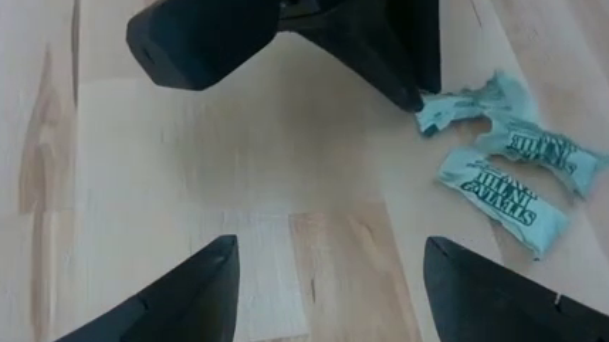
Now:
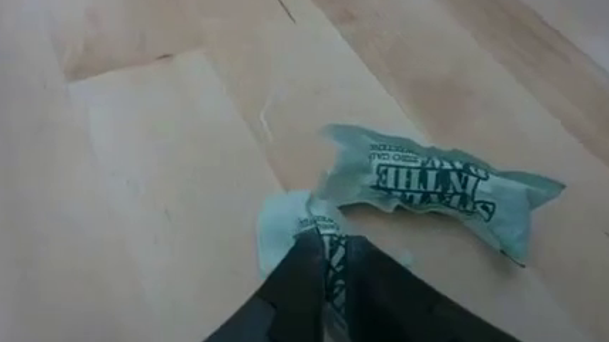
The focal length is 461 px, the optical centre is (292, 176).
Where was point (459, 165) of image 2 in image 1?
[561, 142]
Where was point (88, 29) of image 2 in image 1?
hidden
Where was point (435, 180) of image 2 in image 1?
[545, 148]
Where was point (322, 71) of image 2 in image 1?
[491, 63]
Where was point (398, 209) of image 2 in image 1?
[519, 160]
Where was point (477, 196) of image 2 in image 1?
[567, 160]
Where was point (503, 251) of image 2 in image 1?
[575, 191]
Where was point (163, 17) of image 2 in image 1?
hidden
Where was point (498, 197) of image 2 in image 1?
[579, 162]
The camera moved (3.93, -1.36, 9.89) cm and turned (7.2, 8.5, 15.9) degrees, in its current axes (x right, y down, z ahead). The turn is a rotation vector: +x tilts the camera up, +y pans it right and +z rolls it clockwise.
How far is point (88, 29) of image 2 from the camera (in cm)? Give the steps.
In image 1: hidden, so can't triangulate
Depth ≈ 14.8 cm
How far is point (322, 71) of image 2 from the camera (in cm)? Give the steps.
In image 1: (491, 63)
Lens distortion: small
With the camera's turn undone = (491, 63) rotated by (-7.2, -8.5, -15.9) degrees = (383, 89)
Parallax in x = 383 - 322 = 61 px
Pixels from centre = 383 - 292 = 91 px
Depth = (focal length × move right - pixels from centre × move ahead) / parallax = (461 × 3.93 - 91 × 9.89) / 61 = (1811.73 - 899.99) / 61 = 911.74 / 61 = 14.9 cm
